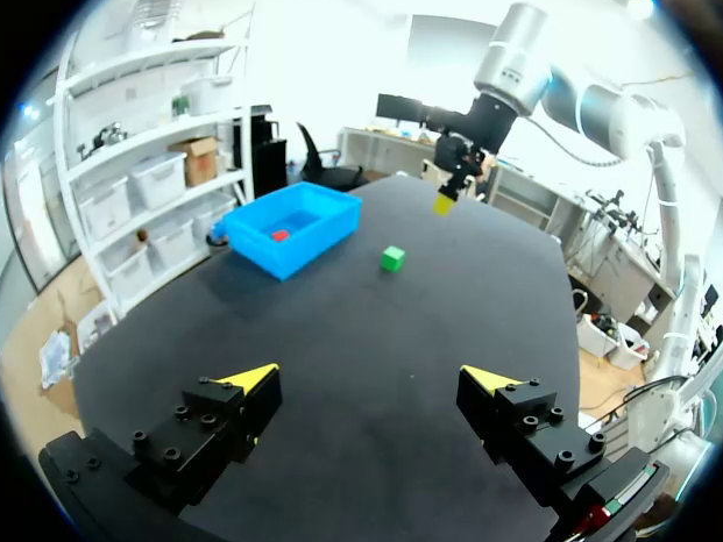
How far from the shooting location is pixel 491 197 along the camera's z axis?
7.611ft

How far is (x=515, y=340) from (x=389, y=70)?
11.777ft

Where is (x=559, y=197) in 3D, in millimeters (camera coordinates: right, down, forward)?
(2126, -827, 1930)

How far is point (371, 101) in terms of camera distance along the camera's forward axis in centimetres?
280.6

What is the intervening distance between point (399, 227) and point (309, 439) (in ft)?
1.58

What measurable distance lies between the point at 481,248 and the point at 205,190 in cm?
140.1

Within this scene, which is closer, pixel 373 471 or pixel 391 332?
pixel 373 471

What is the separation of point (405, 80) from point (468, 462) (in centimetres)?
362.2

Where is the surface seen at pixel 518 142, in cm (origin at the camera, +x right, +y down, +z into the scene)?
(187.4, -157.9, 222.0)

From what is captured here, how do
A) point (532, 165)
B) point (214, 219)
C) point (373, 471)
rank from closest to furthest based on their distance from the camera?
point (373, 471), point (214, 219), point (532, 165)

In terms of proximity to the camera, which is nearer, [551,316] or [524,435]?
[524,435]

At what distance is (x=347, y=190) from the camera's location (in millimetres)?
1662

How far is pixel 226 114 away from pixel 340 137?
1.88m

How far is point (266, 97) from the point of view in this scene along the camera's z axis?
1.64m

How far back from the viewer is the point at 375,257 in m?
0.46

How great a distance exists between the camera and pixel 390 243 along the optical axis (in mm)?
507

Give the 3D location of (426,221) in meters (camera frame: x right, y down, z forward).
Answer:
(0.169, -0.130, 0.617)

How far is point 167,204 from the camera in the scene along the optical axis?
0.95 m

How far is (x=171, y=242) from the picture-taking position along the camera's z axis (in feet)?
3.61

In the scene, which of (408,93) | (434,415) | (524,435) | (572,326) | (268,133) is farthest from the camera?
(408,93)

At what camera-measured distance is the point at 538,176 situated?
6.865 ft

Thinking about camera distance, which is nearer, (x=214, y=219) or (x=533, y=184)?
(x=214, y=219)

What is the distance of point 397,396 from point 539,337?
11.10 inches
